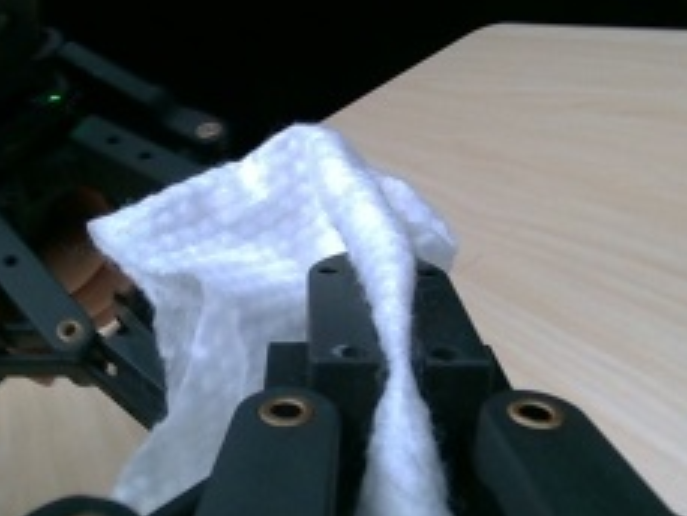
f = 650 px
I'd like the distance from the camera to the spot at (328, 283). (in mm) 92
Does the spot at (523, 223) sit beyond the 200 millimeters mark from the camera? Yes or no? yes
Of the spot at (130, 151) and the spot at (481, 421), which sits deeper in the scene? spot at (130, 151)
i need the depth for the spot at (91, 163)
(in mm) 169
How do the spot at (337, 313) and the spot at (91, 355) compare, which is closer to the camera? spot at (337, 313)
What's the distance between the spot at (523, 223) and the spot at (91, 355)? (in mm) 270
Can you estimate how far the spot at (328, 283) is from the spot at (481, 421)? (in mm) 31
